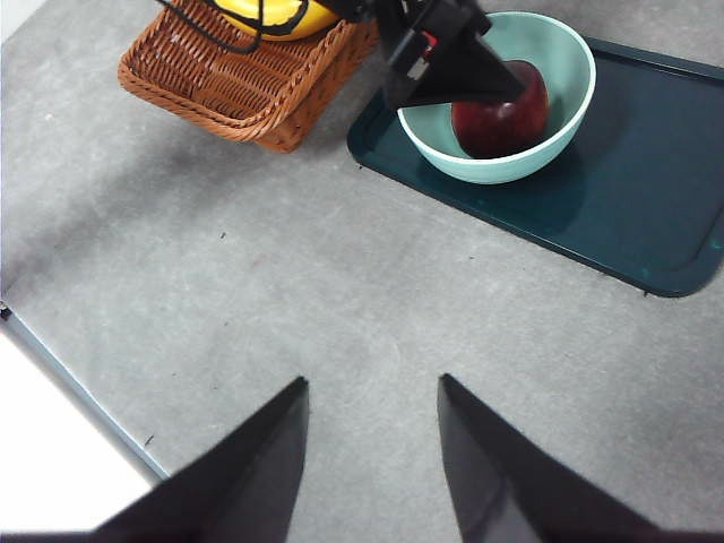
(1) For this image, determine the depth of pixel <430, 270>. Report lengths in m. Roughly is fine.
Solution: about 0.34 m
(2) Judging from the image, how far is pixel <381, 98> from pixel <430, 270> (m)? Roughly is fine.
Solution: about 0.16 m
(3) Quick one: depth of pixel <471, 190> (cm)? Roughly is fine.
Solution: about 35 cm
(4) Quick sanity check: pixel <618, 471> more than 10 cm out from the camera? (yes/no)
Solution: yes
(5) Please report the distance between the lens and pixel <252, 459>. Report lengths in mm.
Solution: about 84 mm
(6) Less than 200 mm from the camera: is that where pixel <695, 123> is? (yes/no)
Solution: no
